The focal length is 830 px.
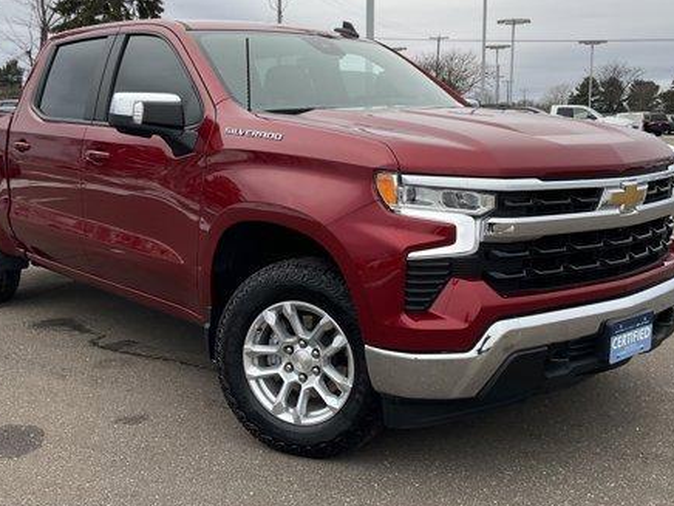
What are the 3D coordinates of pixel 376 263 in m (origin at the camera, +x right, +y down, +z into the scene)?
(0.14, 0.04, 3.03)

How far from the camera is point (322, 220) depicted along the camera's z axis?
3.18 meters

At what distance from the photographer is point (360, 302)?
3.10m

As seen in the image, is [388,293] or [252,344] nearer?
[388,293]

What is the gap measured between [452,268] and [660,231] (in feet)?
4.30

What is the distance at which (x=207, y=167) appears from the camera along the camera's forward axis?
12.2 ft

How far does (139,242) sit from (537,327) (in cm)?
213

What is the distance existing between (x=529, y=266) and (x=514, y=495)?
0.92 metres

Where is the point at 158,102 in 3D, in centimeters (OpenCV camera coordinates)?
(-80, -67, 370)

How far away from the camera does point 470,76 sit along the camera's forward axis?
76155mm

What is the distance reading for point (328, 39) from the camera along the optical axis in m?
4.84

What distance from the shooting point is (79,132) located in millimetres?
4665

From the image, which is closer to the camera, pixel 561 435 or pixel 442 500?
pixel 442 500

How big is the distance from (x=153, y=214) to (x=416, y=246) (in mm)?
1633

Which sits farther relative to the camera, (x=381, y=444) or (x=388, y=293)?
(x=381, y=444)

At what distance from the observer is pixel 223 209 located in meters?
3.62

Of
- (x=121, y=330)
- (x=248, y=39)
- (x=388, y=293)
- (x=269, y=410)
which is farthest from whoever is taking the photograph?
(x=121, y=330)

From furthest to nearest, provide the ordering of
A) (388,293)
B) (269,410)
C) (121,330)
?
(121,330), (269,410), (388,293)

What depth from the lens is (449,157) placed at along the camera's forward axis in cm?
299

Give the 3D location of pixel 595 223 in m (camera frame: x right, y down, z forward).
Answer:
(1.00, -0.11, 3.19)

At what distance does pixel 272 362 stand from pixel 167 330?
208 cm

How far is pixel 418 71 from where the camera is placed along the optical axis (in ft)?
16.6

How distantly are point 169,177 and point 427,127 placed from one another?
1316 millimetres
